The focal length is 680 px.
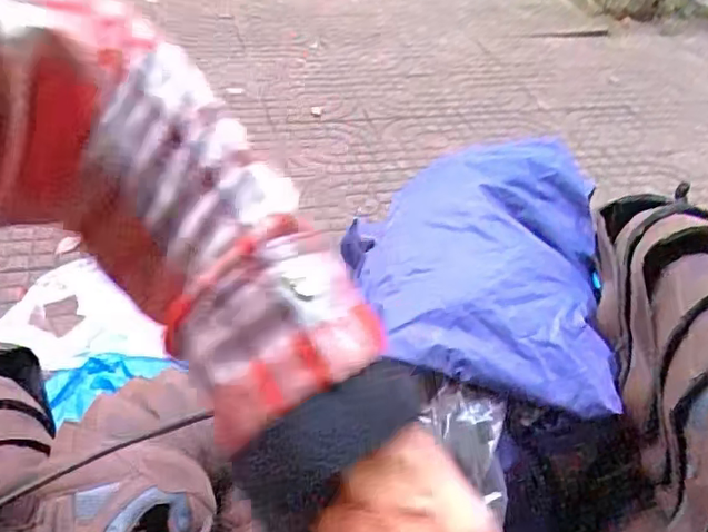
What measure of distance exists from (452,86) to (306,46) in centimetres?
48.0

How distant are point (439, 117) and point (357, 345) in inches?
67.73

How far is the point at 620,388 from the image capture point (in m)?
0.614

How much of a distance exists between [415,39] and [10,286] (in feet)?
5.534

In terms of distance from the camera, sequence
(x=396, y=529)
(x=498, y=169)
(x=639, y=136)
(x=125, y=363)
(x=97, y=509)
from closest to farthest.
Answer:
(x=396, y=529) → (x=97, y=509) → (x=498, y=169) → (x=125, y=363) → (x=639, y=136)

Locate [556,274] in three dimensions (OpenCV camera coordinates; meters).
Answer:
(0.196, 0.008, 0.654)

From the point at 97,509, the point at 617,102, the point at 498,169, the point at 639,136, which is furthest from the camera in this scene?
the point at 617,102

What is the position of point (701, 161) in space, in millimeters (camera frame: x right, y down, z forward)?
(896, -268, 1741)

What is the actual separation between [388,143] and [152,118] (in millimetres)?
1517

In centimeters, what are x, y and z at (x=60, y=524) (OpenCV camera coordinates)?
(-24.8, 21.8, 57.0)

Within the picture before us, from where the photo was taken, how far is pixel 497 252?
66.2cm

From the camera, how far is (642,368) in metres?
0.603

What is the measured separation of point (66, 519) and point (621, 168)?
1597 mm

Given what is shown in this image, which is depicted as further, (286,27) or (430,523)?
(286,27)

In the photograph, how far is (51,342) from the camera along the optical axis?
96.7 cm

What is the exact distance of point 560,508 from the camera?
2.206 ft

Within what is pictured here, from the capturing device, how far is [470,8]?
2.724 meters

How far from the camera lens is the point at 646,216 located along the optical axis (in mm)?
693

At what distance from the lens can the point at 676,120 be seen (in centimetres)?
193.7

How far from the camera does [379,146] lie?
1697 millimetres

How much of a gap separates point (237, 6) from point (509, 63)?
98.5cm

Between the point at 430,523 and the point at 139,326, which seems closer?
the point at 430,523

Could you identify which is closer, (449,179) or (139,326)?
(449,179)
